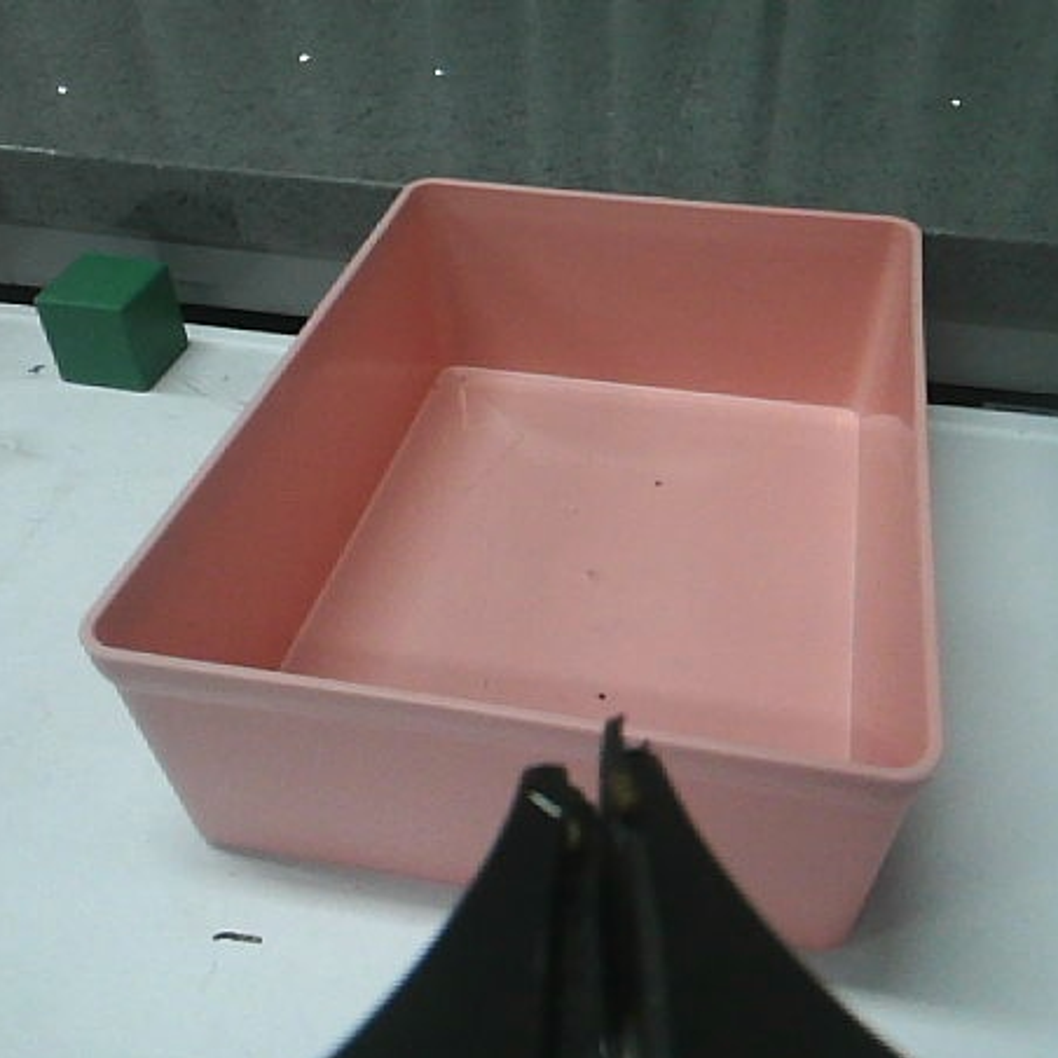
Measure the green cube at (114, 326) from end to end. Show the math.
Physical size ~ 7.3 cm
Endpoints: (91, 256), (135, 389)
Size in the image = sqrt((135 - 91)**2 + (389 - 256)**2) = 140 px
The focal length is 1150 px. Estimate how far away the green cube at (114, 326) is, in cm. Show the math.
Distance = focal length * physical size / size in the image = 1150 * 7.3 / 140 = 60.0 cm
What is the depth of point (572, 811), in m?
0.10
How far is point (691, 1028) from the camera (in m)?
0.07
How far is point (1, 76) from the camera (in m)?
0.64
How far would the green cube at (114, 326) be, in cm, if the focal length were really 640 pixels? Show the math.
Distance = focal length * physical size / size in the image = 640 * 7.3 / 140 = 33.4 cm
